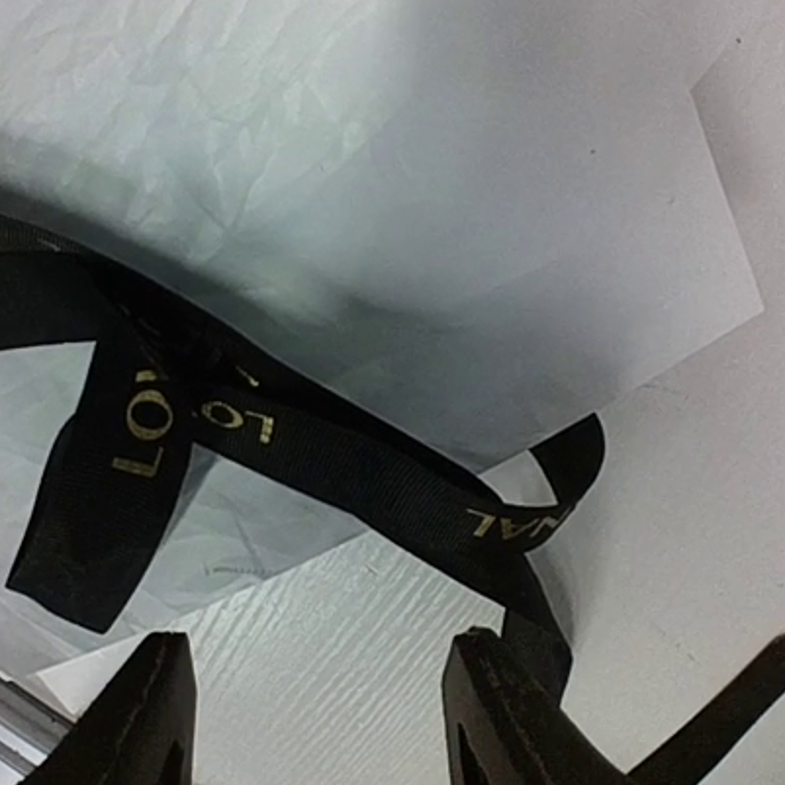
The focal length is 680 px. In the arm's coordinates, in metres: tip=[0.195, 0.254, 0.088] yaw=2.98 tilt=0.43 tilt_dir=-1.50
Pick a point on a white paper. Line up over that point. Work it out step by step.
White paper: pixel (363, 96)
Spot straight below the gripper: (353, 530)
Offset right in the picture ≈ 0.003 m
Offset up in the picture ≈ 0.100 m
Picture right, in the arm's axes = (cos(yaw), sin(yaw)) = (cos(2.98), sin(2.98)) = (-0.987, 0.161)
Picture up, in the arm's axes = (-sin(yaw), cos(yaw)) = (-0.161, -0.987)
Move = offset right * picture right + offset up * picture up = 0.003 * (-0.987, 0.161) + 0.100 * (-0.161, -0.987) = (-0.019, -0.098) m
Target = tip + move = (0.195, 0.254) + (-0.019, -0.098) = (0.176, 0.156) m
Distance to move = sqrt((-0.019)^2 + (-0.098)^2) = 0.100 m
Lined up already (within 0.02 m)? 0.100 >= 0.02, so no
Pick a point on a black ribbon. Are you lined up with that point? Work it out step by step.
Black ribbon: pixel (177, 380)
Spot straight below the gripper: (353, 530)
Offset right in the picture ≈ -0.035 m
Offset up in the picture ≈ 0.038 m
Picture right, in the arm's axes = (cos(yaw), sin(yaw)) = (cos(2.98), sin(2.98)) = (-0.987, 0.161)
Picture up, in the arm's axes = (-sin(yaw), cos(yaw)) = (-0.161, -0.987)
Move = offset right * picture right + offset up * picture up = -0.035 * (-0.987, 0.161) + 0.038 * (-0.161, -0.987) = (0.028, -0.043) m
Target = tip + move = (0.195, 0.254) + (0.028, -0.043) = (0.223, 0.211) m
Distance to move = sqrt(0.028^2 + (-0.043)^2) = 0.051 m
Lined up (within 0.02 m)? 0.051 >= 0.02, so no
